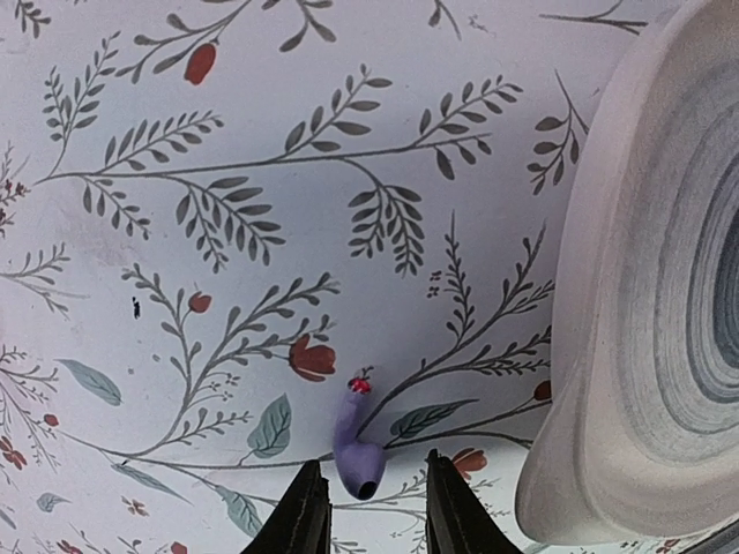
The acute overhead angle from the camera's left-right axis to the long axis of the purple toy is 82 degrees.
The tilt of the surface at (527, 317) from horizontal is 0 degrees.
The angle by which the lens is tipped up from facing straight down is 13 degrees.
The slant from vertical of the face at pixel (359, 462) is 79 degrees.
